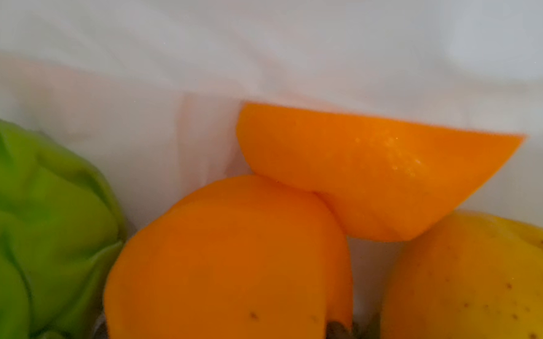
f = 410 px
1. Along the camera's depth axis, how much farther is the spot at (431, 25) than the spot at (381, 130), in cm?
5.5
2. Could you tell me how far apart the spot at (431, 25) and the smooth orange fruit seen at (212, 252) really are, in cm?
12.1
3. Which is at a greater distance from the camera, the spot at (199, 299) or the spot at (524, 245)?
spot at (524, 245)
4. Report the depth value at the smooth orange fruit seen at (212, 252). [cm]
9.2
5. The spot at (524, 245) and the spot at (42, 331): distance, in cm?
11.6
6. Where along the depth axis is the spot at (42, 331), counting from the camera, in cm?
9.4
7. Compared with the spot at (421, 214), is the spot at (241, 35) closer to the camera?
no
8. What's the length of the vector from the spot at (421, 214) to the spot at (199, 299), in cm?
5.7
